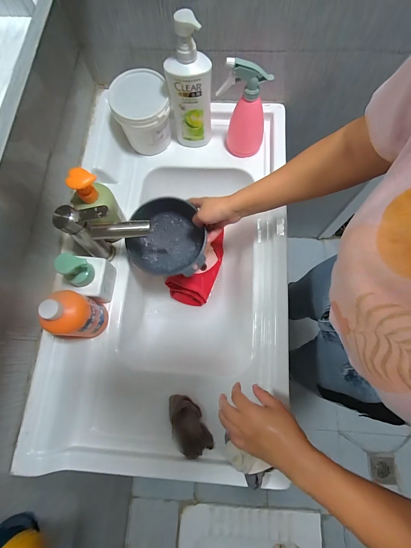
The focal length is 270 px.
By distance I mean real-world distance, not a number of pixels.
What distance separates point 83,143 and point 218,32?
0.356 metres

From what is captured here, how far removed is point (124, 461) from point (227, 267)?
461mm

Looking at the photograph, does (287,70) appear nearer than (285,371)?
No

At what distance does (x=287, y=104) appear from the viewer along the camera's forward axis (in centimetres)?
65.6

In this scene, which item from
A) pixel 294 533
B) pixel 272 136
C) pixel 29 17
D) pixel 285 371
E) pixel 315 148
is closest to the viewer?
pixel 29 17

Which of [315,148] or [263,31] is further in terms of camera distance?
[263,31]

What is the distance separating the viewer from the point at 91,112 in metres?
0.616

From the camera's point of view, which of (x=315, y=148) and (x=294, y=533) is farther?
(x=294, y=533)

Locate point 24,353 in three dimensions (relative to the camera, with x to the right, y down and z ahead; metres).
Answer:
(-0.306, 0.135, 0.451)

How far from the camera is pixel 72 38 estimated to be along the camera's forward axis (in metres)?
0.526

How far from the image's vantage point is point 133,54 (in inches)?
21.90

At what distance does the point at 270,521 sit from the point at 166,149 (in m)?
1.511

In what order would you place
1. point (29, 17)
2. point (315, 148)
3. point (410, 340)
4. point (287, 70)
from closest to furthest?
point (410, 340)
point (29, 17)
point (315, 148)
point (287, 70)

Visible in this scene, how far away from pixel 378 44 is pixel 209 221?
1.618ft

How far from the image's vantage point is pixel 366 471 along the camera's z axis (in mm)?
1099

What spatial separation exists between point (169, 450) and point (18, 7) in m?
0.632

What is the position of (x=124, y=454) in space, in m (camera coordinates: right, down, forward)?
(-0.144, 0.320, 0.471)

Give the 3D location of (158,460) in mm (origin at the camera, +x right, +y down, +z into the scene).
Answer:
(-83, 324, 463)

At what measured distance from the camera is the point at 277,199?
43.6 cm

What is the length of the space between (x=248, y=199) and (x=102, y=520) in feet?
4.184

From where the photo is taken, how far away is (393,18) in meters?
0.489

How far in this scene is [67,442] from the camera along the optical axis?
18.43 inches

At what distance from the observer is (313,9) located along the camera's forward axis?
486 millimetres
